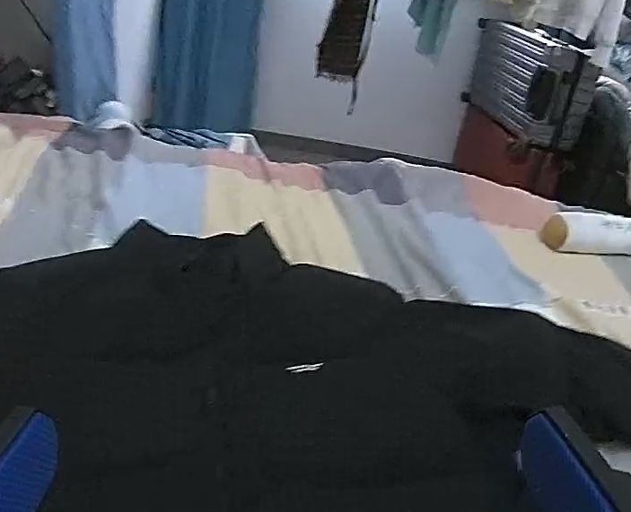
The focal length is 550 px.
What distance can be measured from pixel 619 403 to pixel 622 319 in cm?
29.8

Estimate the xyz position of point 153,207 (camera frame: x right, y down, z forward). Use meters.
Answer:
(-0.238, -0.072, 0.788)

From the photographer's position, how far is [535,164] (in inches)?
77.06

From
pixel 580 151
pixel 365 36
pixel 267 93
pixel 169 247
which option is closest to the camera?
pixel 169 247

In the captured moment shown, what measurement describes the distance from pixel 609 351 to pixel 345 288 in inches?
13.29

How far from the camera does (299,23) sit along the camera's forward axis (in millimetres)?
2120

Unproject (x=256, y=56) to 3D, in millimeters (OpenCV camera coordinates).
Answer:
(-234, -811, 2125)

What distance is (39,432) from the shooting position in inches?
3.90

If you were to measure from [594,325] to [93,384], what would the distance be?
69.1cm

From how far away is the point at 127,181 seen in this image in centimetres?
83.3

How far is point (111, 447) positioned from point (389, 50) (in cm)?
214.4

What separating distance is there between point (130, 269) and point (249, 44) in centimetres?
170.7

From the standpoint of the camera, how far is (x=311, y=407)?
50.6 centimetres

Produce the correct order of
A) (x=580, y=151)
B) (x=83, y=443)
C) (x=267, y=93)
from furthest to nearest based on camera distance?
1. (x=267, y=93)
2. (x=580, y=151)
3. (x=83, y=443)

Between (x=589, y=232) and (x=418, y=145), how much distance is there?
163.2 cm

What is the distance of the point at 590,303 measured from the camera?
811 mm

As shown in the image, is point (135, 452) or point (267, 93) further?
point (267, 93)

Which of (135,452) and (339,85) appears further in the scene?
(339,85)

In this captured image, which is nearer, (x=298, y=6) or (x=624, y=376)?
(x=624, y=376)

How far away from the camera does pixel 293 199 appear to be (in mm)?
895

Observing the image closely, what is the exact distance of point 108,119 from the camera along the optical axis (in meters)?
1.169

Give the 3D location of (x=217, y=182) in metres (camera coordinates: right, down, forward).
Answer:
(-0.159, -0.120, 0.888)

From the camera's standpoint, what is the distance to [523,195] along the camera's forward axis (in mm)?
1125
